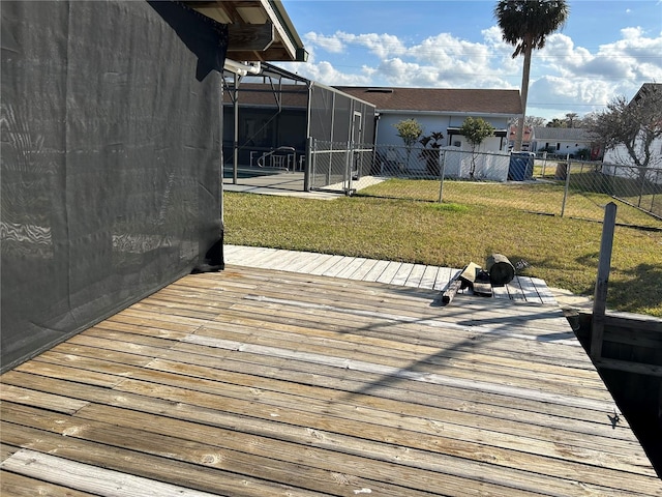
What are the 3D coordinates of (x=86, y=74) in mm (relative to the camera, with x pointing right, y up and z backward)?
(-1498, 1067, -3105)

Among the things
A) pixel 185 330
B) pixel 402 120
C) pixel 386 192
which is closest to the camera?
pixel 185 330

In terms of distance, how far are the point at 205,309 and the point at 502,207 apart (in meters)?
9.44

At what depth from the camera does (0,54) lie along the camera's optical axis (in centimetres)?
247

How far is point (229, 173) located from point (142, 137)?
15.0m

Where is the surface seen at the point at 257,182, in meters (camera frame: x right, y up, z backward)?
(-2.23, 1.98, -15.31)

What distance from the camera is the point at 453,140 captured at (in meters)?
23.3

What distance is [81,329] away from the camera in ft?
11.0

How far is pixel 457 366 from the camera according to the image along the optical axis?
10.5ft

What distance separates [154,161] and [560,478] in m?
3.43

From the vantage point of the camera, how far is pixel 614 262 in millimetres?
6770

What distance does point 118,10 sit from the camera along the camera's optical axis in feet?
11.0

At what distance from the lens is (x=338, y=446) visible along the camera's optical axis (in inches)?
89.8

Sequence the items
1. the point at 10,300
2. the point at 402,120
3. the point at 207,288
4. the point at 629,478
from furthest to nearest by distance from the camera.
the point at 402,120, the point at 207,288, the point at 10,300, the point at 629,478

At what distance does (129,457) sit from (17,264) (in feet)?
4.17

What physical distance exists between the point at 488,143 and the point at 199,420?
22.8 meters

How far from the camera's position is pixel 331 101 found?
49.2 ft

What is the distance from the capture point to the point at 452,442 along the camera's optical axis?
2.36 meters

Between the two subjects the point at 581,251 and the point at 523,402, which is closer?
the point at 523,402

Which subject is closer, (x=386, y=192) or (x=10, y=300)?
(x=10, y=300)

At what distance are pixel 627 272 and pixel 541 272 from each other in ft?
3.94

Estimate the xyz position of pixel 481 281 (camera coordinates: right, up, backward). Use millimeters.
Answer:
(1543, -334, -5199)

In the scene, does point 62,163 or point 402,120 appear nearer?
point 62,163
